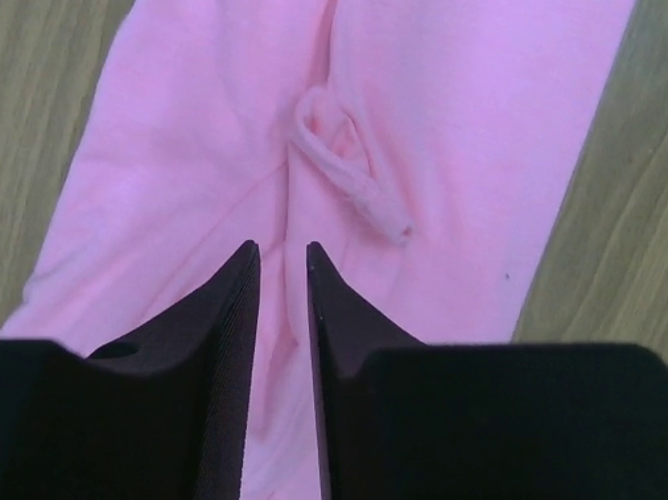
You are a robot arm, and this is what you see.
Operator: how far do I still have to push forward to be even with the pink cloth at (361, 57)
Tell me briefly.
Robot: Close to 10.2 cm.
Operator: Is the pink cloth left or right of the gripper, and by how much? Tell me briefly.
Robot: Approximately 3.1 cm to the right.
